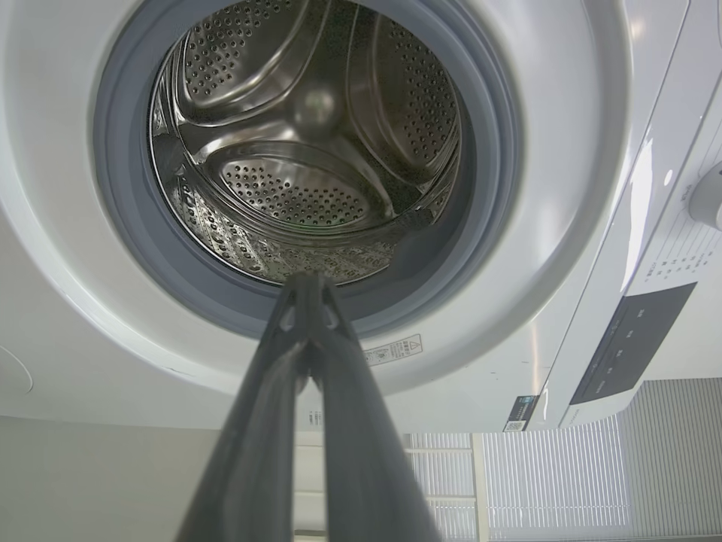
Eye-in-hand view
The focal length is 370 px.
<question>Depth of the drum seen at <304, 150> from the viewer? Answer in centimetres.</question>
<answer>67.0</answer>
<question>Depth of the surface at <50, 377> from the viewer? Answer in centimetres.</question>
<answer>40.7</answer>
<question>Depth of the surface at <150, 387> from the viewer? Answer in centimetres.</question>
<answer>41.4</answer>
